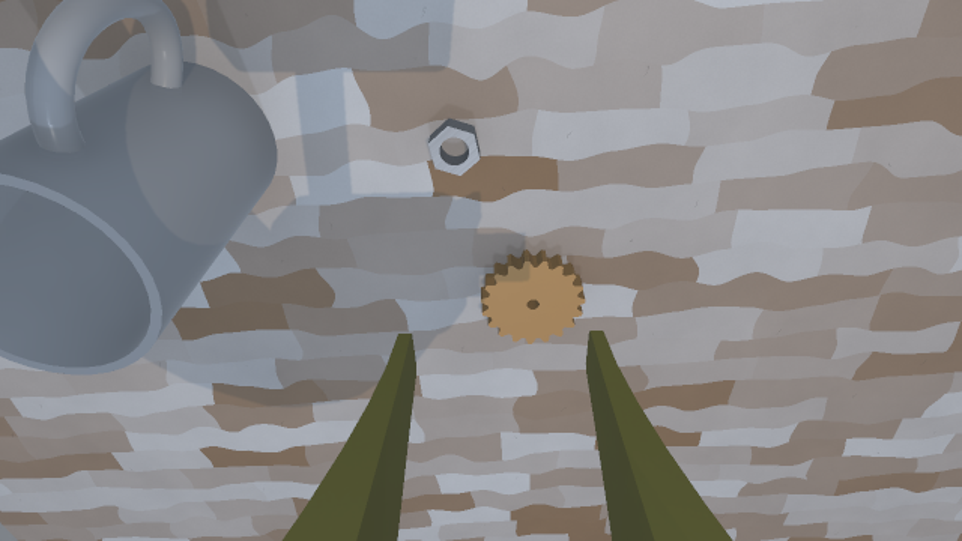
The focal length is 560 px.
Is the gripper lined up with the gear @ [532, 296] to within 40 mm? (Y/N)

N.

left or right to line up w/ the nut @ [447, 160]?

left

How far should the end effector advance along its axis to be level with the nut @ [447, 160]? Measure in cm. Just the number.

13.1

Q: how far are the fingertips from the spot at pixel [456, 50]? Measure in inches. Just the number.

5.6

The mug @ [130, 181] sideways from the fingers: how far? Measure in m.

0.101 to the left

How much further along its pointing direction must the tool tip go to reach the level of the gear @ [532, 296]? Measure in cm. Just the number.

12.7

